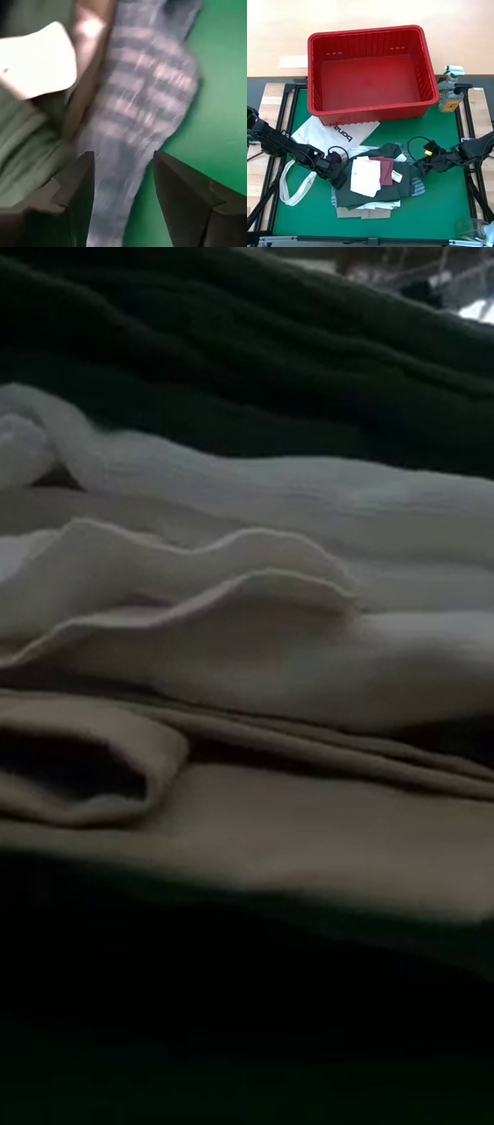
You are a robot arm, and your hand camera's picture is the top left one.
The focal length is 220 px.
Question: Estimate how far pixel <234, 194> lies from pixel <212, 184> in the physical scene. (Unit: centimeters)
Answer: 0.6 centimeters

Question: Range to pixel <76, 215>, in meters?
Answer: 0.062 meters

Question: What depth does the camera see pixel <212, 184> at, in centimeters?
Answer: 7.1 centimeters

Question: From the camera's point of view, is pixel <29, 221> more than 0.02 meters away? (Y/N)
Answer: Y

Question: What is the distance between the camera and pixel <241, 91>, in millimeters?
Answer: 148 millimeters

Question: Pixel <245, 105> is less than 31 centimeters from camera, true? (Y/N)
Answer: Y

